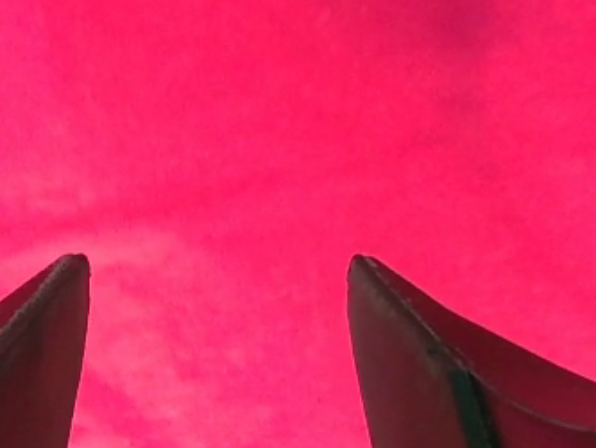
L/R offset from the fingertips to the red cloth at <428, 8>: Right: 59 mm.
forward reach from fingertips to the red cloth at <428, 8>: 81 mm.
